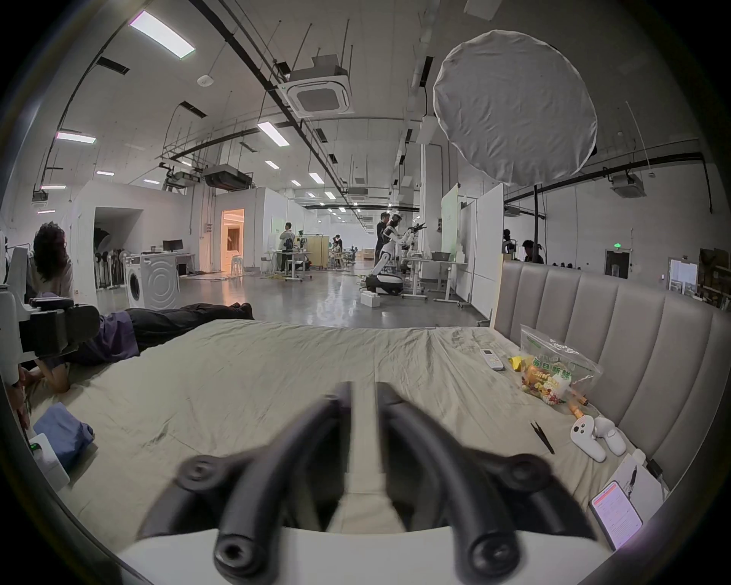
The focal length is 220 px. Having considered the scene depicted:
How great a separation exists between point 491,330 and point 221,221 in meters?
8.209

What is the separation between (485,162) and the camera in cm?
91.4

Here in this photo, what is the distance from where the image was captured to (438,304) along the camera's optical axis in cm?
357.9

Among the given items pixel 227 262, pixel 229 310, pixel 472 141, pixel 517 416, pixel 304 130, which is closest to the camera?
pixel 517 416

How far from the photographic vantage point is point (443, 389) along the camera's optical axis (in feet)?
1.747

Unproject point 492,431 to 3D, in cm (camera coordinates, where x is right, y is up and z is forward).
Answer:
(27.8, -30.3, 35.6)

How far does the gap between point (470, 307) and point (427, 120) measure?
3.641m

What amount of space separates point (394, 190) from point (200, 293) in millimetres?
6795

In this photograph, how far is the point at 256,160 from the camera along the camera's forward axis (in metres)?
6.104

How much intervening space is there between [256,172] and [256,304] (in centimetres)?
597.8

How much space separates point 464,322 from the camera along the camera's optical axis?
8.686ft

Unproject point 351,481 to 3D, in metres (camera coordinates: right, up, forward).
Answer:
(-0.023, -0.311, 0.267)

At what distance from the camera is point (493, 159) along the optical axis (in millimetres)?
867

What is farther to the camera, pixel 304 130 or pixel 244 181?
pixel 244 181

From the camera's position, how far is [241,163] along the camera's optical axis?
5727 mm

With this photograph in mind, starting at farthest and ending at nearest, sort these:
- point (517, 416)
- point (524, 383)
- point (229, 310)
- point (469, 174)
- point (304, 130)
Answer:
point (469, 174) → point (304, 130) → point (229, 310) → point (524, 383) → point (517, 416)

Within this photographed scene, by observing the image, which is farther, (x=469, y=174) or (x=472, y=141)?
(x=469, y=174)

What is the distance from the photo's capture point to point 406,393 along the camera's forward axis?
52.2cm

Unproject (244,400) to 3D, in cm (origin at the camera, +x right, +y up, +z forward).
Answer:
(-29.8, -26.6, 43.6)

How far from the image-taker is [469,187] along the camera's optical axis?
18.473 feet

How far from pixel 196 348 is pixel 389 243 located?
370.2cm

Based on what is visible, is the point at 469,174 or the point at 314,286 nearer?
the point at 314,286

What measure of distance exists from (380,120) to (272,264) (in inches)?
219.79
